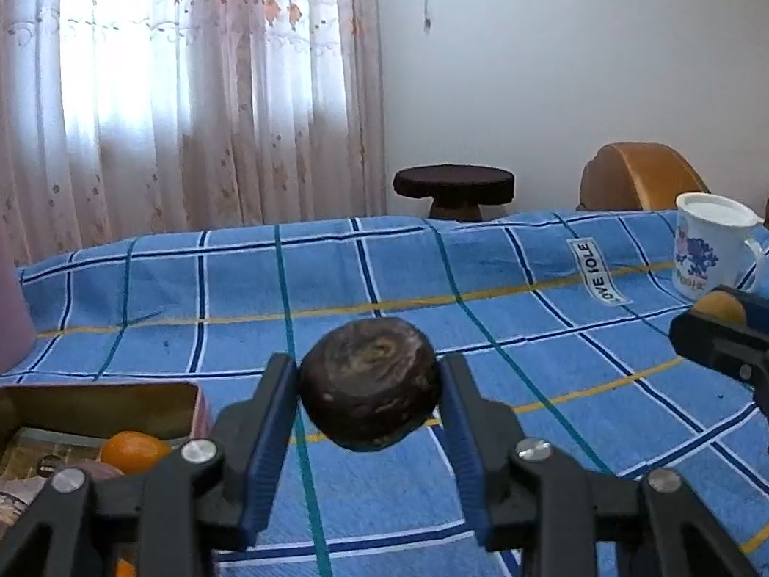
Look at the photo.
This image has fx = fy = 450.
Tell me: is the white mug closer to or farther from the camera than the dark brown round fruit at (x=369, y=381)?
farther
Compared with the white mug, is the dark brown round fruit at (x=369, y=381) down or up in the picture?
down
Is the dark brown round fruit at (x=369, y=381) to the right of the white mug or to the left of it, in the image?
left
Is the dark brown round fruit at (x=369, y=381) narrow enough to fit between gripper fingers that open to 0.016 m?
no
